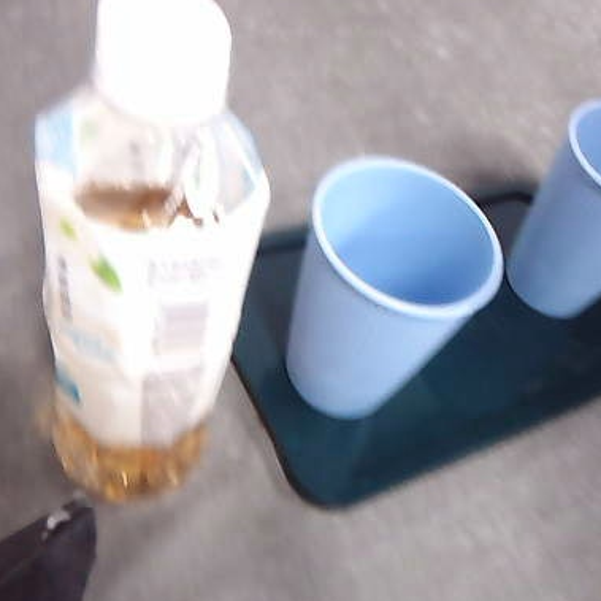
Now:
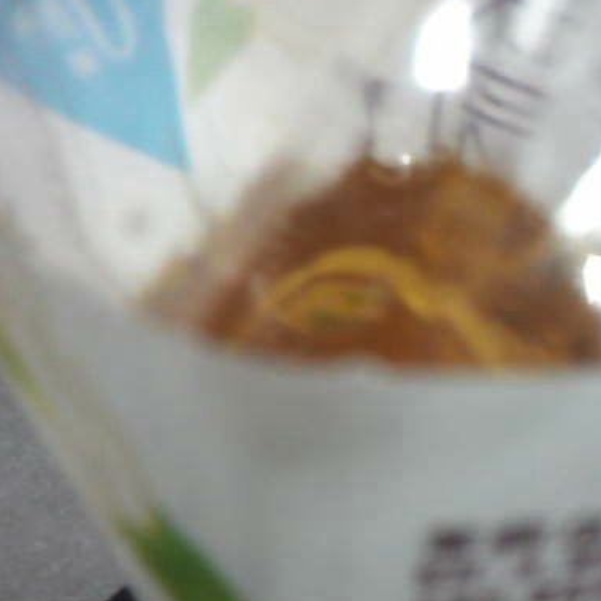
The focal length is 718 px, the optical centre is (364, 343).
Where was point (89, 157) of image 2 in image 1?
out of view
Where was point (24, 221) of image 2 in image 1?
out of view
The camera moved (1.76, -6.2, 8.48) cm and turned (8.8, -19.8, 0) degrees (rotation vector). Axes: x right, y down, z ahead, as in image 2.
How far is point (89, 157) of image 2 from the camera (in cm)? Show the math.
In image 1: out of view, so can't triangulate
Depth ~ 30.8 cm
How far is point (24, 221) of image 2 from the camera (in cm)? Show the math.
In image 1: out of view, so can't triangulate
Depth ~ 28.7 cm
